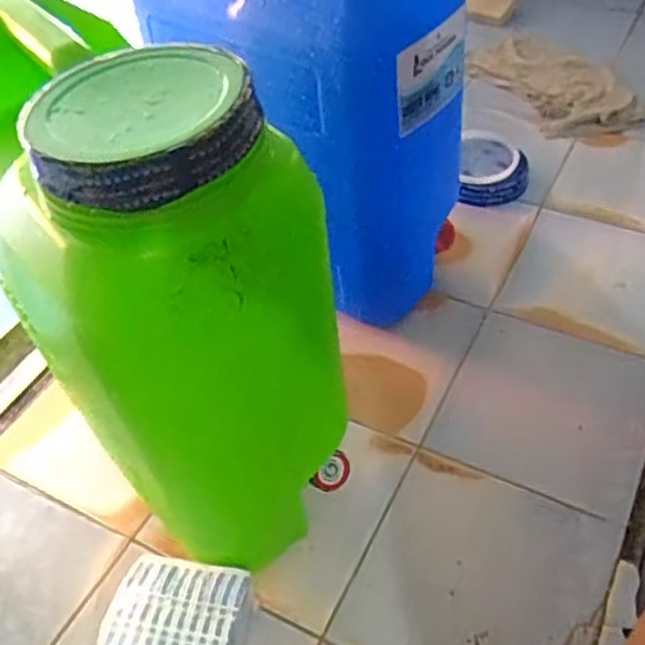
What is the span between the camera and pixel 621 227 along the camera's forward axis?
0.892 m

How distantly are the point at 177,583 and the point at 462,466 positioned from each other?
279 mm

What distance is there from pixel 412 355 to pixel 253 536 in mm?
281

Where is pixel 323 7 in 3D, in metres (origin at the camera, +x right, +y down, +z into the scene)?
(0.001, -0.247, 0.561)

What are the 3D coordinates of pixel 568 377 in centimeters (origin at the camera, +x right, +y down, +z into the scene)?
(25.8, 5.7, 75.1)

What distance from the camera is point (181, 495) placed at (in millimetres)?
549

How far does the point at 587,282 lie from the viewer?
0.838m

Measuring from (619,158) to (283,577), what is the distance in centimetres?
73.5

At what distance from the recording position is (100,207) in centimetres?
35.5

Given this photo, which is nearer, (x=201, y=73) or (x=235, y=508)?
(x=201, y=73)

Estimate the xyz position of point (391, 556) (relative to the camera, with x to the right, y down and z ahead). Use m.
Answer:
(0.061, 0.204, 0.640)

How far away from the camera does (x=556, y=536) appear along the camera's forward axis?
63.4 cm

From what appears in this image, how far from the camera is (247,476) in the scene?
557mm

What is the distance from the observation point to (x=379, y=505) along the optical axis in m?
0.669

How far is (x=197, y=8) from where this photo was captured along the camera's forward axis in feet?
2.109

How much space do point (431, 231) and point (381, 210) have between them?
77mm

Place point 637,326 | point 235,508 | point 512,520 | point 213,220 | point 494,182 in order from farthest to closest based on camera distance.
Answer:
point 494,182, point 637,326, point 512,520, point 235,508, point 213,220

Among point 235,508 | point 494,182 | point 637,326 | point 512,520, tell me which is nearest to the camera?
point 235,508

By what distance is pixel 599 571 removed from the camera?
610 mm

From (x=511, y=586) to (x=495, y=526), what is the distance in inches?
2.06

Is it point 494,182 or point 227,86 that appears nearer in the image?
point 227,86

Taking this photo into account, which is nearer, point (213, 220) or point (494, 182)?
point (213, 220)

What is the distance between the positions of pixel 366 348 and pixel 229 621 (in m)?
0.318
